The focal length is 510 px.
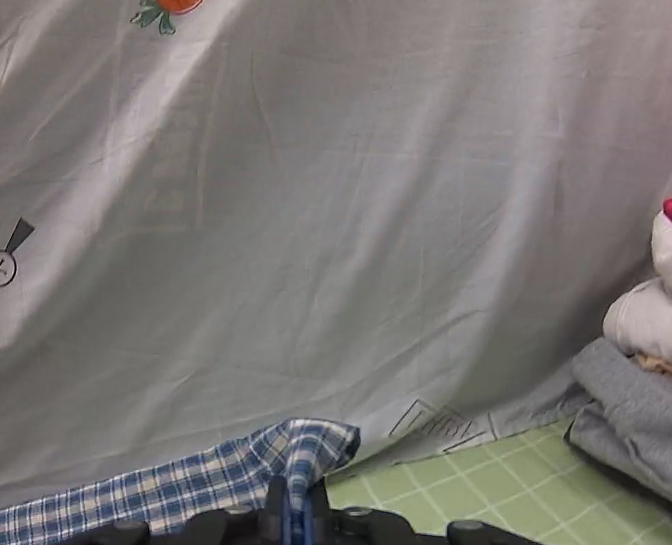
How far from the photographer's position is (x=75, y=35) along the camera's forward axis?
0.271 metres

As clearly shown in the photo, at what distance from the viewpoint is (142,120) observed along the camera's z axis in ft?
0.997

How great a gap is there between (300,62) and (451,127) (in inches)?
4.55

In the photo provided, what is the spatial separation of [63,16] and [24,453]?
331 millimetres

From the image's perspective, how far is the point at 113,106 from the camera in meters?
0.297

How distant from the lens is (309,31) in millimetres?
319

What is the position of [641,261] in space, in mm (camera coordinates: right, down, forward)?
(295, -22, 429)

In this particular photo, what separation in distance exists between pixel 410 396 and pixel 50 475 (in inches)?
12.09

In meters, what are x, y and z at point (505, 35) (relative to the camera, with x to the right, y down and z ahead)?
(0.128, -0.183, 0.339)

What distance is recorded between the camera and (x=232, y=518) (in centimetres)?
9.0

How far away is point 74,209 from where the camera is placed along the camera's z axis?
12.08 inches

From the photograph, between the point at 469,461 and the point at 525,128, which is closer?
the point at 525,128

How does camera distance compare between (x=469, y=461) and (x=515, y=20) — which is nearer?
(x=515, y=20)

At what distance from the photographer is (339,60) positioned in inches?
13.01

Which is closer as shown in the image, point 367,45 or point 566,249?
point 367,45

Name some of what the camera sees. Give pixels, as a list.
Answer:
- shirt (179, 482)

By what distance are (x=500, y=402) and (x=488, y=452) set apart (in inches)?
1.88

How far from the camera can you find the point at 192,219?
34.1 cm
